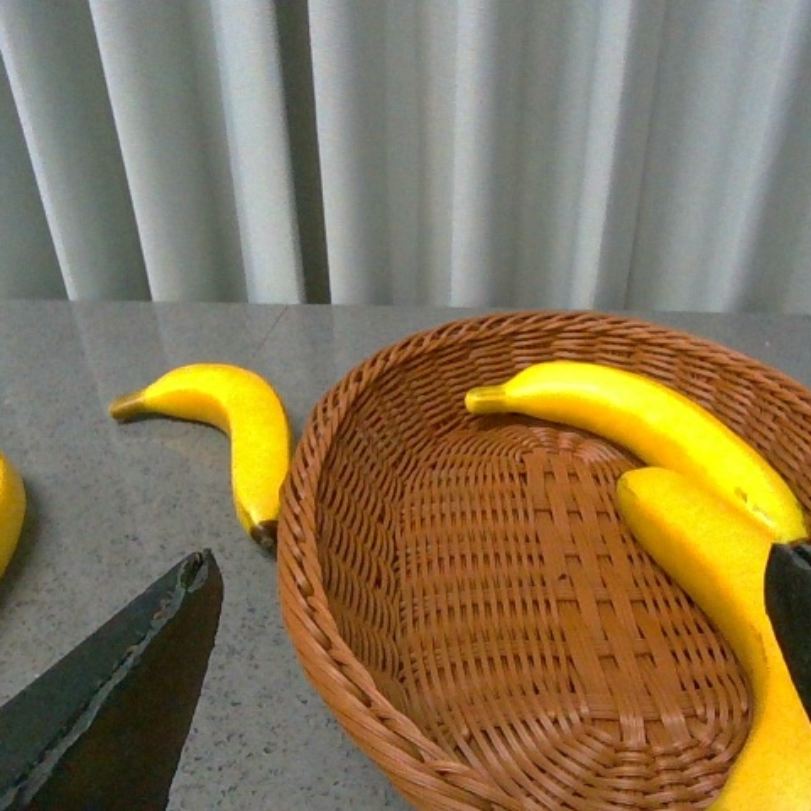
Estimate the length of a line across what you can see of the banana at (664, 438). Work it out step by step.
Real span ≈ 16.0 cm
Edges: (515, 377), (790, 491)
Span in the image = √((790 − 515)² + (491 − 377)²) = 298 px
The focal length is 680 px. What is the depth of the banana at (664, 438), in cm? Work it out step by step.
Distance from the camera = focal length × real span / span in the image = 680 × 16.0 / 298 = 36.5 cm
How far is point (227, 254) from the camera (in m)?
0.670
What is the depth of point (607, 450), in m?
0.386
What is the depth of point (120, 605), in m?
0.308
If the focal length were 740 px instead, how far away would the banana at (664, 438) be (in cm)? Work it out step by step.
Distance from the camera = focal length × real span / span in the image = 740 × 16.0 / 298 = 39.7 cm
